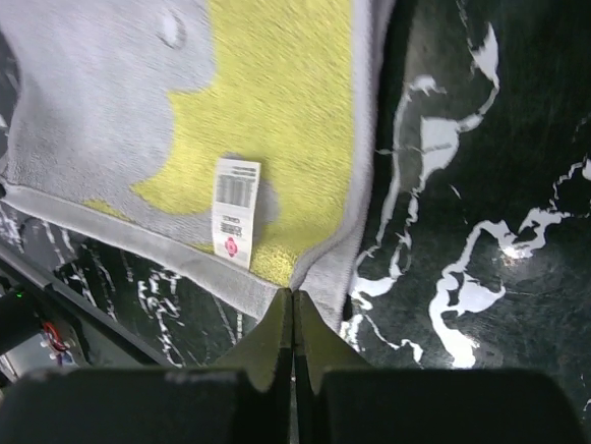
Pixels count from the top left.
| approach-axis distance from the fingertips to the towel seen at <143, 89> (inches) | 4 |
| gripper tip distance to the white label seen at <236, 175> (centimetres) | 7 |
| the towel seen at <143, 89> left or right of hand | left |
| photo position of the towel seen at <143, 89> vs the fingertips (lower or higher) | higher |
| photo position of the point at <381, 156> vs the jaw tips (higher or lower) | higher |
